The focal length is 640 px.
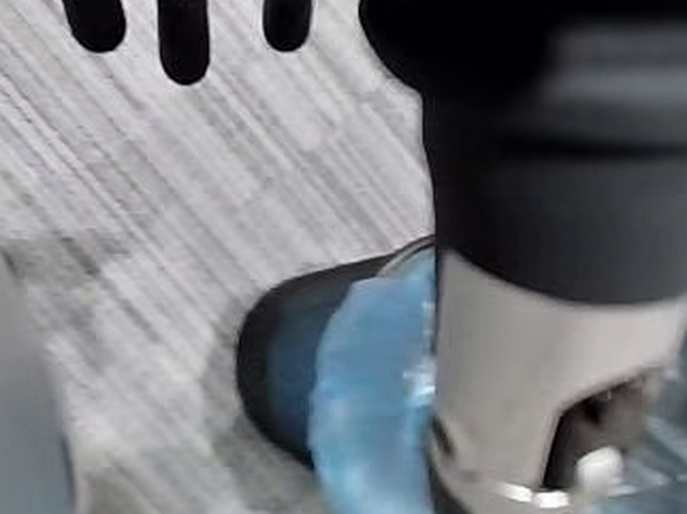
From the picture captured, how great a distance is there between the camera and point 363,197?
0.696 metres

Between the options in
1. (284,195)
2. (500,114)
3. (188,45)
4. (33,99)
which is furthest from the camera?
(284,195)

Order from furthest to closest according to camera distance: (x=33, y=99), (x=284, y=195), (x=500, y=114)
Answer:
(x=284, y=195) > (x=33, y=99) > (x=500, y=114)

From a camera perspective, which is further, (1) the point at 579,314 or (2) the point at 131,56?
(2) the point at 131,56

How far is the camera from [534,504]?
96mm

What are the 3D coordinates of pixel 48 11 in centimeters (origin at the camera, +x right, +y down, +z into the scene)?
(-26.7, -22.2, 54.1)

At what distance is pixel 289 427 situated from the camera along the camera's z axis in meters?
0.575

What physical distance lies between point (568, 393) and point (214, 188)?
0.558 m

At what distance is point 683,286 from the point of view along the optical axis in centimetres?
7.0

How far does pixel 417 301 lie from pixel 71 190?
1.137 feet

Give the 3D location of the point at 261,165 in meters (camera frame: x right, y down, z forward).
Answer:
(-0.081, -0.092, 0.638)

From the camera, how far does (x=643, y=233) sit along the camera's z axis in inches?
2.54

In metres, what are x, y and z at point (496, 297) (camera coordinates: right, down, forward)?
(0.016, 0.004, 0.074)

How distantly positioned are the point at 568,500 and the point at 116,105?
55.7cm

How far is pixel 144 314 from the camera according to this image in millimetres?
571

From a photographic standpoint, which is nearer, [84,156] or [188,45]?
[188,45]

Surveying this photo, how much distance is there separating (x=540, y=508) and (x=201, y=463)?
21.16 inches

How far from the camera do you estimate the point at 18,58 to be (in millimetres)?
526

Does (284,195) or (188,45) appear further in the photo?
(284,195)

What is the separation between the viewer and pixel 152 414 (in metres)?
0.570

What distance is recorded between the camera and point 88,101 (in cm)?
55.6

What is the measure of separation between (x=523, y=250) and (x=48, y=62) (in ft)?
1.888

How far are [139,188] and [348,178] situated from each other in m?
0.224
